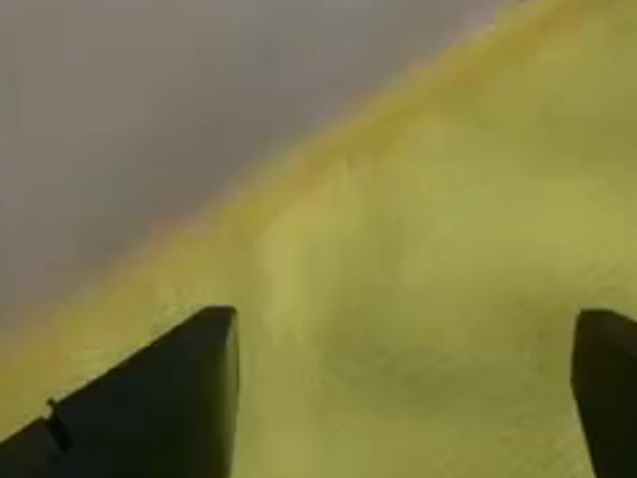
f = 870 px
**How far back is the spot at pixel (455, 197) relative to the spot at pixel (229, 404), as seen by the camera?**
~2.3 cm

